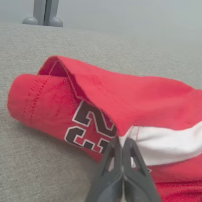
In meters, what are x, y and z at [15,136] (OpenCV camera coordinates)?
(-0.064, 0.027, 0.161)

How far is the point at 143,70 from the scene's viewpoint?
333 mm

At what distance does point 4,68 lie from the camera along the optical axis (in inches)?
8.55

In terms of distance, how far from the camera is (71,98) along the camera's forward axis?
0.132 m

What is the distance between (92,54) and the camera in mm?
311

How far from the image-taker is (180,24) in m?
0.865

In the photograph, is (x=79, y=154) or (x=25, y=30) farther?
(x=25, y=30)

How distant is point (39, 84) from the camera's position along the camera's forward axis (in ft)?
0.445

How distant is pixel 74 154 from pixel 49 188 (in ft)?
0.111

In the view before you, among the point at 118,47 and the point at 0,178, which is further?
the point at 118,47

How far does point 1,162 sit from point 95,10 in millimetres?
615

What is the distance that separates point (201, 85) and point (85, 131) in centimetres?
33.4

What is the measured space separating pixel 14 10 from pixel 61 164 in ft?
1.700

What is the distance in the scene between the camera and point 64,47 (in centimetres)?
29.6

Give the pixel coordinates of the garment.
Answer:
(193, 137)

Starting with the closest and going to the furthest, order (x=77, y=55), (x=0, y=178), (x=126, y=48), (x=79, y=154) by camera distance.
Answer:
1. (x=0, y=178)
2. (x=79, y=154)
3. (x=77, y=55)
4. (x=126, y=48)

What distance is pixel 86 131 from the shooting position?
136 millimetres

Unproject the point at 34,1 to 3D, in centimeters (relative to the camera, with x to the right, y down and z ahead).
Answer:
(-16.5, -25.1, 57.4)
